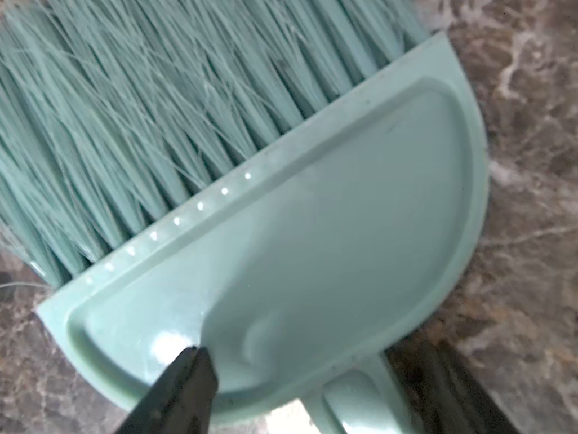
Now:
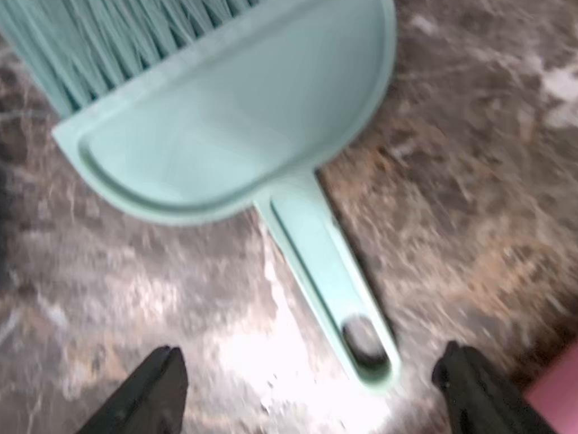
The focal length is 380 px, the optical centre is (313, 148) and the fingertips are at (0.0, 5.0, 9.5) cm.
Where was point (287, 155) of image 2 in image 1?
[343, 333]
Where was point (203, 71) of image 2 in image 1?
[220, 225]
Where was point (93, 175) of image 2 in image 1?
[85, 362]
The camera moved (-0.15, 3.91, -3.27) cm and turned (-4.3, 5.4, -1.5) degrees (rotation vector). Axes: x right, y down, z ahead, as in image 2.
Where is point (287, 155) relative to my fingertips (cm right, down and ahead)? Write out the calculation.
In image 1: (343, 333)
Lens distortion: small
Without the rotation = (343, 333) rotated by (4.3, -5.4, 1.5) degrees = (302, 299)
Disparity in y = 299 - 155 = 144 px
Pixels from centre = 299 - 148 = 151 px
Depth = (focal length * move down - pixels from centre * move ahead) / disparity = (380 * 3.91 - 151 * (-3.27)) / 144 = (1485.8 - (-493.77)) / 144 = 1979.57 / 144 = 13.7 cm
Right of the camera = (x - centre x) * depth / focal length = (287 - 313) * 13.7 / 380 = -0.9 cm
Down from the camera = (y - centre y) * depth / focal length = (155 - 148) * 13.7 / 380 = 0.3 cm
From the fingertips = (right, down, depth) - fingertips = (-0.9, 0.3, 13.7) - (0.0, 5.0, 9.5) = (-0.9, -4.7, 4.2) cm
Would the fingertips close on that exact spot? no
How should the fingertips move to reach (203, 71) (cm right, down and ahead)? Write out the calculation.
In image 1: (220, 225)
Lens distortion: small
Without the rotation = (220, 225) rotated by (4.3, -5.4, 1.5) degrees = (181, 194)
Disparity in y = 194 - 71 = 123 px
Pixels from centre = 194 - 148 = 46 px
Depth = (focal length * move down - pixels from centre * move ahead) / disparity = (380 * 3.91 - 46 * (-3.27)) / 123 = (1485.8 - (-150.42)) / 123 = 1636.22 / 123 = 13.3 cm
Right of the camera ≈ -3.9 cm
Down from the camera ≈ -2.5 cm
From the fingertips = (right, down, depth) - fingertips = (-3.9, -2.5, 13.3) - (0.0, 5.0, 9.5) = (-3.9, -7.5, 3.8) cm
Would the fingertips close on that exact spot? no
